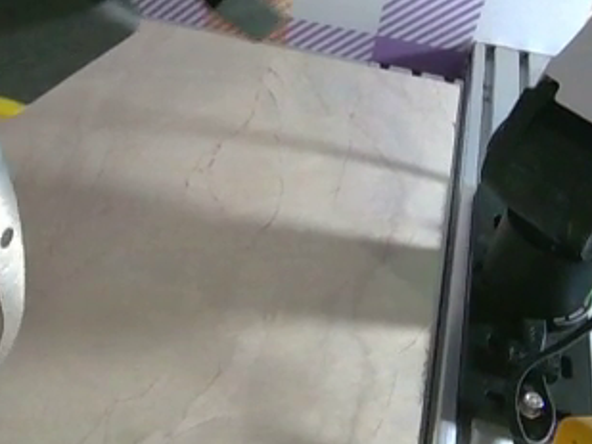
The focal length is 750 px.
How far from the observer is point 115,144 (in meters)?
0.568

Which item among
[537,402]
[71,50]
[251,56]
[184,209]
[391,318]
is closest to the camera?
[71,50]

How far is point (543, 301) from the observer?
46.9 cm

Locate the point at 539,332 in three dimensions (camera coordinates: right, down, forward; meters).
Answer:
(0.139, 0.063, 0.473)

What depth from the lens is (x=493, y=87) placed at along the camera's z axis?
0.693 m

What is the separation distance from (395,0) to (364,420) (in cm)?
44.5

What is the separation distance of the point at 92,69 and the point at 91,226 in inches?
7.68

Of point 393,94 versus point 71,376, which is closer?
point 71,376

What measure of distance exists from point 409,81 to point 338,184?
0.164m

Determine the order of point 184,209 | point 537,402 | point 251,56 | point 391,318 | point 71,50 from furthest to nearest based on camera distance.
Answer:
point 251,56, point 184,209, point 391,318, point 537,402, point 71,50

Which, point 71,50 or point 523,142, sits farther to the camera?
point 523,142

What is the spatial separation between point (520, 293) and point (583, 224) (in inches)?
3.14

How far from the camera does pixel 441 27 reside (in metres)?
0.745

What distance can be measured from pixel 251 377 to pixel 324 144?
0.229 metres

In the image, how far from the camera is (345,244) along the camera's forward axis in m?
0.526

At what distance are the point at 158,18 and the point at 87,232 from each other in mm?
370

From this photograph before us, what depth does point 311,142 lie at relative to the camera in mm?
601

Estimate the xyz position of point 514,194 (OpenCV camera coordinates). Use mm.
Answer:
(114, -16, 427)

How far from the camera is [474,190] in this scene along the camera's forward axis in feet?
1.921

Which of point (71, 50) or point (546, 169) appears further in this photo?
point (546, 169)

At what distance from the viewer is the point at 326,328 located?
1.548ft

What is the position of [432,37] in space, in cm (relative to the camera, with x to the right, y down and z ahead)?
(12.9, -18.0, 75.4)

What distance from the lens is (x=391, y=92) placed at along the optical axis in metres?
0.669
